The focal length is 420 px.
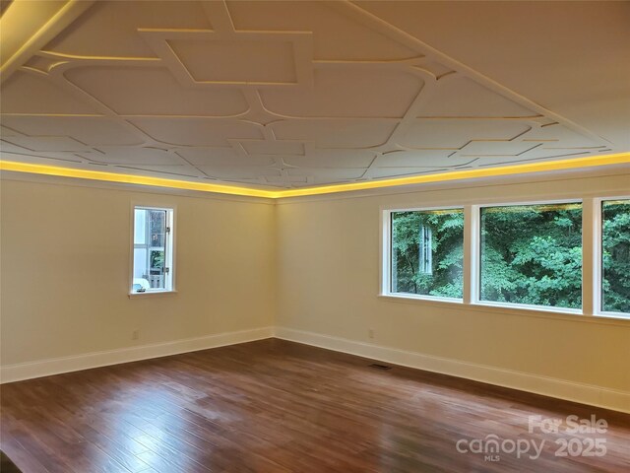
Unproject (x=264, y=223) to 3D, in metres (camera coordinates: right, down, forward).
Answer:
(-0.87, -0.23, 7.27)

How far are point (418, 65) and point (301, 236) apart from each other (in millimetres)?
5106

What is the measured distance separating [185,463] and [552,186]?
4.29 m

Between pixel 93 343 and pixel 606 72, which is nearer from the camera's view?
pixel 606 72

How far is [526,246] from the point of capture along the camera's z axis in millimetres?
4758

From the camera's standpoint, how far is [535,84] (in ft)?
7.21

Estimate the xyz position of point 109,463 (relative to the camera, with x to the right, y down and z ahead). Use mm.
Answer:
(-1458, 1611, 2998)

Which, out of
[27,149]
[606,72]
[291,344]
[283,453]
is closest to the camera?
[606,72]

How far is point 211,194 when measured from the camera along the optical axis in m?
6.49

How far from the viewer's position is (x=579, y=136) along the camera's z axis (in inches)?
128

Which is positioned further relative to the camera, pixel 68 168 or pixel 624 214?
pixel 68 168

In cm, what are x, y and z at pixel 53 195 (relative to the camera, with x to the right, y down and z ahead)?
(-312, -49, 504)

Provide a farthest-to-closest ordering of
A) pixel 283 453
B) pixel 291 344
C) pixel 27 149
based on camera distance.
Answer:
pixel 291 344 > pixel 27 149 > pixel 283 453

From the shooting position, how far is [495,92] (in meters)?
2.31

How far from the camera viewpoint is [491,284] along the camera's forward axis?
504cm

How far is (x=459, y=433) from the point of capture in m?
3.53

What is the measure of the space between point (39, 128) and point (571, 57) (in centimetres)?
351

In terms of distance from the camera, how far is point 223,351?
632cm

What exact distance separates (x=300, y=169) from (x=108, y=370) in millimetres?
3423

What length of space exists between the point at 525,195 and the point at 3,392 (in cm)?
592

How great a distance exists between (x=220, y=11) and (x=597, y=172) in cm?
408

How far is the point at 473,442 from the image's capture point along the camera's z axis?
3355mm
